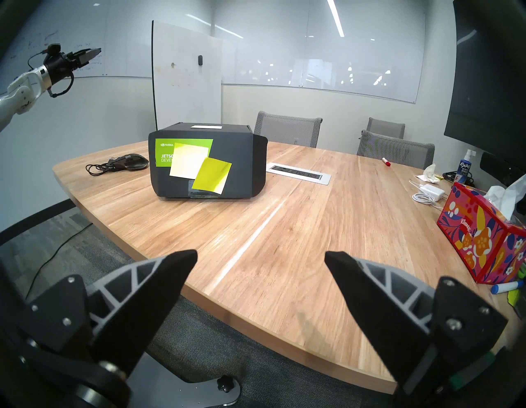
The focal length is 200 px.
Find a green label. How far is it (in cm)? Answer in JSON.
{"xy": [163, 145], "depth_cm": 43.6}
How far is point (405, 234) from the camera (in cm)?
40.8
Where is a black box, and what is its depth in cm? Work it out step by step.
Position in the image: (240, 147)
Edge pixels: (149, 159), (266, 160)
Size in the image = sqrt((266 - 149)**2 + (160 - 159)**2) = 117 px
Physical size ~ 27.8 cm
Distance = focal length * physical size / size in the image = 200 * 27.8 / 117 = 47.5 cm
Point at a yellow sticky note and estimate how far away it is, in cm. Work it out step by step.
Position in the image: (212, 174)
Edge pixels: (206, 190), (217, 159)
Size in the image = sqrt((217 - 206)**2 + (190 - 159)**2) = 33 px
Physical size ~ 7.6 cm
Distance = focal length * physical size / size in the image = 200 * 7.6 / 33 = 46.1 cm
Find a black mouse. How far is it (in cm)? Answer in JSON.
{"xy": [130, 162], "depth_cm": 63.0}
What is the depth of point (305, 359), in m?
0.198
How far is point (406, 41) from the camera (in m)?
1.890
